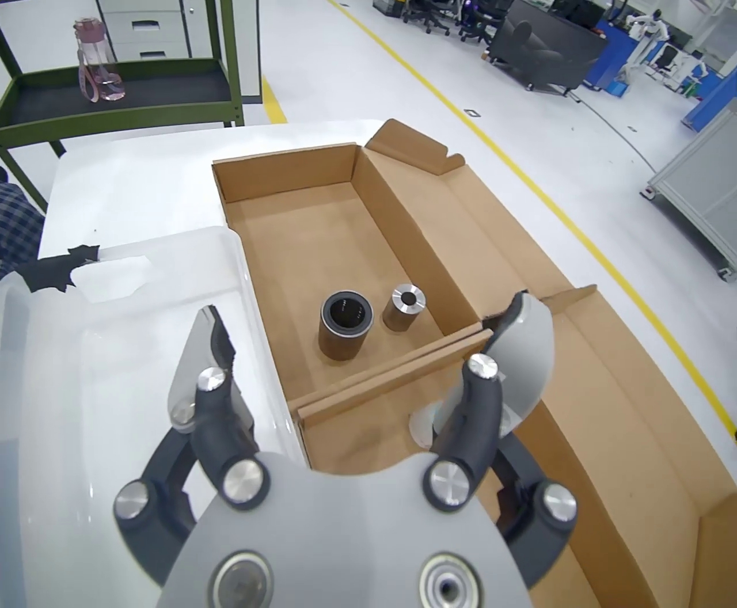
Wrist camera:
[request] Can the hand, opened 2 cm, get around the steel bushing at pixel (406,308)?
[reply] No
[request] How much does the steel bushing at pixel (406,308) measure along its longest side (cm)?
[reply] 6.1 cm
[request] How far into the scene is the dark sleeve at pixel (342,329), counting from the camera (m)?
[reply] 0.257 m
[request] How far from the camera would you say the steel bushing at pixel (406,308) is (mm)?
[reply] 304 mm
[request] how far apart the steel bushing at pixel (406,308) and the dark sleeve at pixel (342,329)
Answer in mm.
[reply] 84 mm
